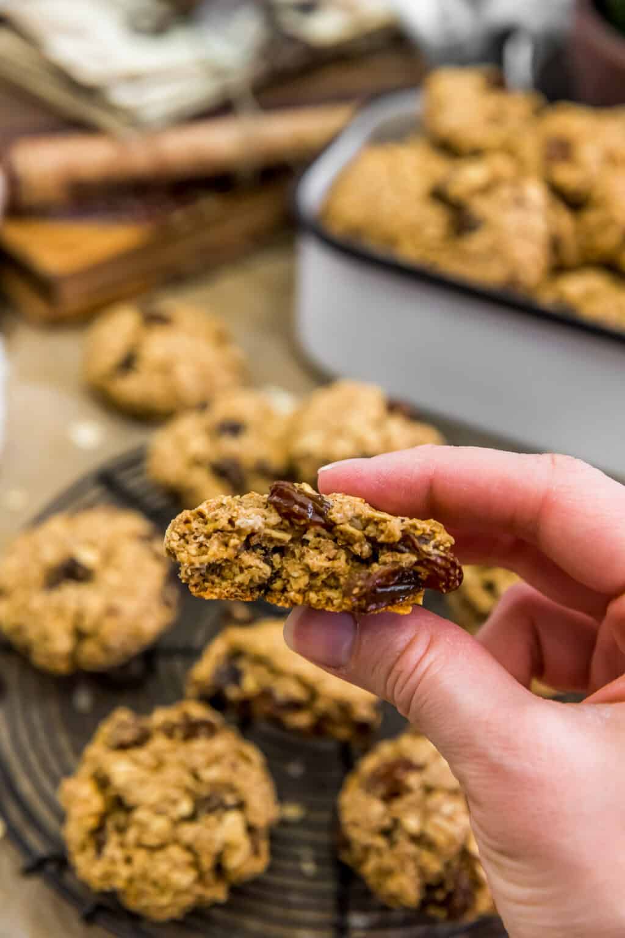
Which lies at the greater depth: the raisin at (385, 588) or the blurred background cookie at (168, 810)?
blurred background cookie
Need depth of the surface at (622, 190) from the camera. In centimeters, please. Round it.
54
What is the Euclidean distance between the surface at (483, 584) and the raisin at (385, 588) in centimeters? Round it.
17
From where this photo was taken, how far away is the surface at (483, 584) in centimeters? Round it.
46
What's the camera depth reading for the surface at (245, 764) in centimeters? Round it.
41
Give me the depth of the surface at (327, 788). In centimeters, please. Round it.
45
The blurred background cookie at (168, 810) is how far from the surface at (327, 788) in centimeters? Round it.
7
